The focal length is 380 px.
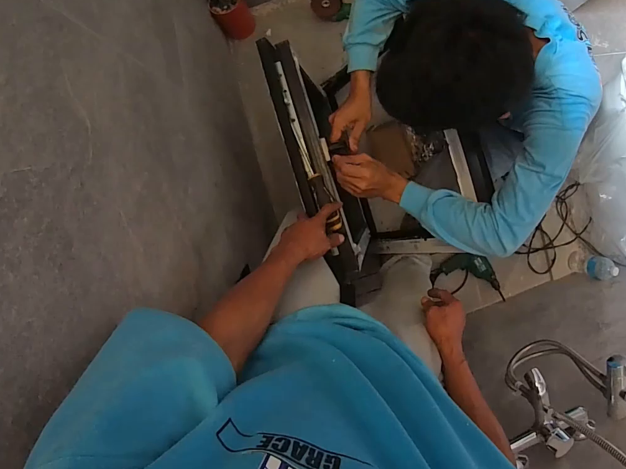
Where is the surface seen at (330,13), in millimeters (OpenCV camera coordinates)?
(37, -744, 1127)

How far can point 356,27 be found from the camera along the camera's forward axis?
0.70 meters

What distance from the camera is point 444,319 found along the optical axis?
570 mm

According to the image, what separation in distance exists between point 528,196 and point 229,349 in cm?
53.8

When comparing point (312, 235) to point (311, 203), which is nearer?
point (312, 235)

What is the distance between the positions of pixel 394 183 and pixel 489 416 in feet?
1.46

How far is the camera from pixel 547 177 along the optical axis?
554 mm

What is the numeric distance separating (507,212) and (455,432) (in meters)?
0.43

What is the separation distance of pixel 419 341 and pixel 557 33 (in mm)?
585

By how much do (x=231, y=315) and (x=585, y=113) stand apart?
61.4cm

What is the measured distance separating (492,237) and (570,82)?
316 mm

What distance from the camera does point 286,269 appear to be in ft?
1.64

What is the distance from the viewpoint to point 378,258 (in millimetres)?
1155

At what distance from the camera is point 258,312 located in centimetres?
42.0

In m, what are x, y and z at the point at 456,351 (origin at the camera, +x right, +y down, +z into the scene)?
(0.211, 0.175, 0.523)

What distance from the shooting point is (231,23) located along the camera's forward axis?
1092 millimetres

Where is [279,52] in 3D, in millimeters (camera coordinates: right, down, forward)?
(-75, -360, 695)

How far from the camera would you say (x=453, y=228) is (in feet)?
2.17

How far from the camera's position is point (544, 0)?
486 millimetres
